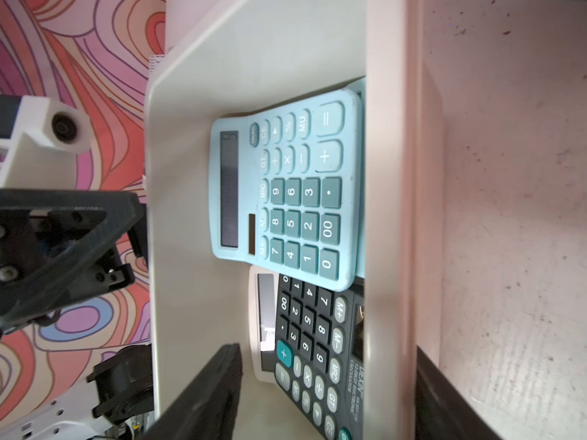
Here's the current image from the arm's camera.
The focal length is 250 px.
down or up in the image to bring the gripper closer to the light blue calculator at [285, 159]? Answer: up
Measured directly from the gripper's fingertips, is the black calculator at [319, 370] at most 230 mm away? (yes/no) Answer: yes
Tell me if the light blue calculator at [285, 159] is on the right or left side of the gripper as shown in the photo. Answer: left
